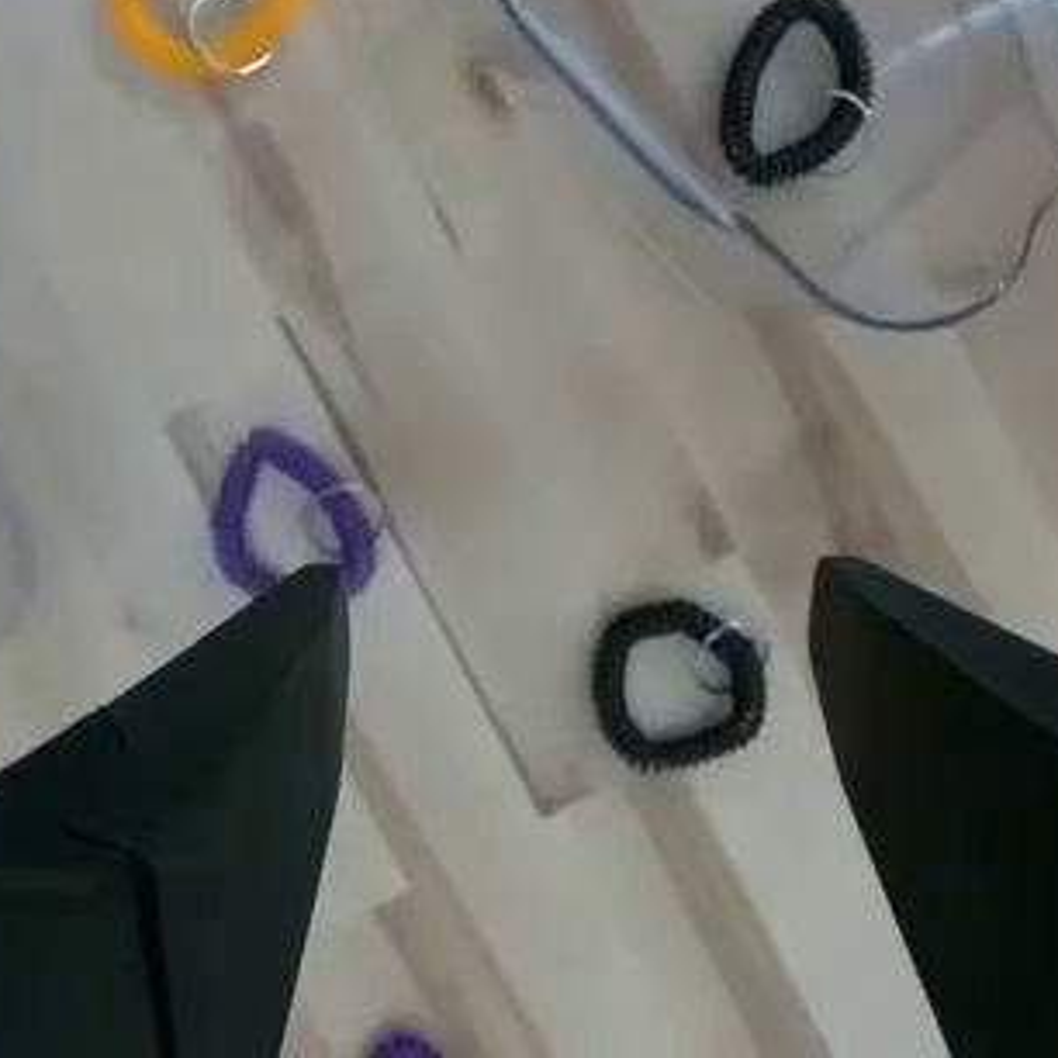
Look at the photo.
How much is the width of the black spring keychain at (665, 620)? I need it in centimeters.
5.1
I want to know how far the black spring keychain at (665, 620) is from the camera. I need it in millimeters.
328
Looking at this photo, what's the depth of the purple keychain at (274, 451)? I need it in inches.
12.7
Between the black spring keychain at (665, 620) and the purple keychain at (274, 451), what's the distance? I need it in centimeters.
12.3
